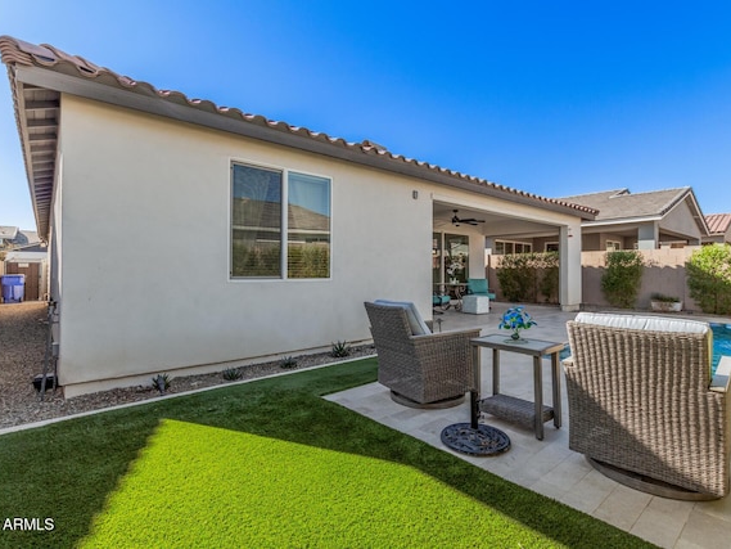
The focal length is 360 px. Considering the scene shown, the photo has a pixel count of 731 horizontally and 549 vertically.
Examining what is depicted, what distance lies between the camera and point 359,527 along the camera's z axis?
7.17 feet

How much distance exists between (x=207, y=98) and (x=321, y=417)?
4.46 metres

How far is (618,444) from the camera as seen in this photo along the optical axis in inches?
102

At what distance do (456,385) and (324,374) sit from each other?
6.91ft

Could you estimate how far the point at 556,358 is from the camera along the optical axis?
3597mm

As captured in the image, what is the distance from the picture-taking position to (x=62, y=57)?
13.4 feet

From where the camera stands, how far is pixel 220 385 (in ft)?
16.5

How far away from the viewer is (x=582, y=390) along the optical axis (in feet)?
8.89

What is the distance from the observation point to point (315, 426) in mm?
3674

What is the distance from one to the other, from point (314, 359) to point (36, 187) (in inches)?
350

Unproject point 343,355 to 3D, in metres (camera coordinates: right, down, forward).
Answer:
(-0.38, 1.46, 6.56)

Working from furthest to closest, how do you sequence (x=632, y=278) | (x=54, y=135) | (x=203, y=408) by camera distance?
(x=632, y=278) > (x=54, y=135) > (x=203, y=408)

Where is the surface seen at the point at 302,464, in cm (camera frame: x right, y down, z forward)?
(-50, 152, 291)

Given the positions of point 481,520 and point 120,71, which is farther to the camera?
point 120,71

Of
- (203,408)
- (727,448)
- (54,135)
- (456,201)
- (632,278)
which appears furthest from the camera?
(632,278)

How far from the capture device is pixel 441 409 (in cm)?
411

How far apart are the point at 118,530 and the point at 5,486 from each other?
1.21m

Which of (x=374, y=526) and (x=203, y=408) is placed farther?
(x=203, y=408)

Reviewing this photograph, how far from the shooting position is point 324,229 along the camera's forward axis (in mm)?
6684

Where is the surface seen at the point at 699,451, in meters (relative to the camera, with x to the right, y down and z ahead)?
(2.12, 1.12, 2.25)

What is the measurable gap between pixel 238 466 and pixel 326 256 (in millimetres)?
4274

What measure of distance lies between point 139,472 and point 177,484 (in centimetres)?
40

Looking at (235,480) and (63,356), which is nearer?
(235,480)
